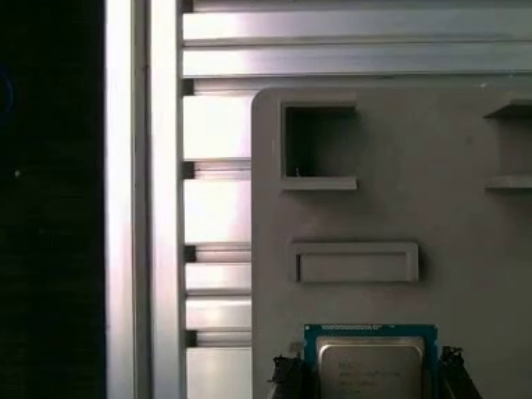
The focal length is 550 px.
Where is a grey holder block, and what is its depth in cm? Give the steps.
Position in the image: (316, 262)
Edges: (291, 262), (417, 262)
Size in pixels = 417 − 291 = 126 px
Actual size ≈ 5.6 cm
Depth = focal length × actual size ÷ size in pixels = 550 × 5.6 ÷ 126 = 24.4 cm
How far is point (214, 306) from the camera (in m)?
0.26
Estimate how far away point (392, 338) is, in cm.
14.8
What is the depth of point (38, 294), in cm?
109.8
